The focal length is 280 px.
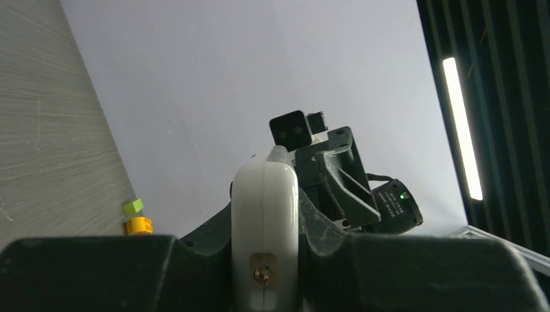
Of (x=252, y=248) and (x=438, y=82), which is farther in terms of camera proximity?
(x=438, y=82)

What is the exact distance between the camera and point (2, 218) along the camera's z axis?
0.322m

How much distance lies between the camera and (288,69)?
768 mm

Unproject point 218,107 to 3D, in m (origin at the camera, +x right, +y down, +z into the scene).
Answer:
(-0.149, -0.130, 0.743)

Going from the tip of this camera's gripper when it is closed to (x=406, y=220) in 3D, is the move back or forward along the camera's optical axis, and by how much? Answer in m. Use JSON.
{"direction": "forward", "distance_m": 0.142}

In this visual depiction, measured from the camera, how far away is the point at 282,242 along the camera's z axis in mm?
65

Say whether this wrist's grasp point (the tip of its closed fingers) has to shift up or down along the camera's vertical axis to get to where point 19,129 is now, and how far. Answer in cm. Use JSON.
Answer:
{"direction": "up", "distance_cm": 5.7}

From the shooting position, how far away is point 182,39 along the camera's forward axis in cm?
71.2

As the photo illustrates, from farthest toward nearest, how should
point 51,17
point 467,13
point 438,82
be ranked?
point 438,82
point 467,13
point 51,17

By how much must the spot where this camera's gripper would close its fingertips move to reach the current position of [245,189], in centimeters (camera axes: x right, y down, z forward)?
(-0.4, -1.1, -8.4)

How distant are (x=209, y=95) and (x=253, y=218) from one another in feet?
2.341

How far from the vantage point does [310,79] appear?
782 mm

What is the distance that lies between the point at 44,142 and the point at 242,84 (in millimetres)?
452

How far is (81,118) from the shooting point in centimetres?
56.7

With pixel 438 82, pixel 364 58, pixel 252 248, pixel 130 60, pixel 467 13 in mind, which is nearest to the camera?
pixel 252 248

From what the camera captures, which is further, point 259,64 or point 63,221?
point 259,64

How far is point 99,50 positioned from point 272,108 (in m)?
0.450

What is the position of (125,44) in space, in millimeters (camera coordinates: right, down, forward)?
(-371, -278, 689)

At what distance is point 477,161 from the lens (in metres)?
2.227

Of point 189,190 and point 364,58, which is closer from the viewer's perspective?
point 189,190

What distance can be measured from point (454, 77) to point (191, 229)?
7.905 feet

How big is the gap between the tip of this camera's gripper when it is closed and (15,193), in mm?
384

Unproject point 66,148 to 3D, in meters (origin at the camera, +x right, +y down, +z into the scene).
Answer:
(-0.366, -0.014, 0.486)

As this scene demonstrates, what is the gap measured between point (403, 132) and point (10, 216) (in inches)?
35.08

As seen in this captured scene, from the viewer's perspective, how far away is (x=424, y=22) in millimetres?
2423

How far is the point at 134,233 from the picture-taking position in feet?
1.959

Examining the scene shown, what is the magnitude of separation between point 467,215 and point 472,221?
6.0cm
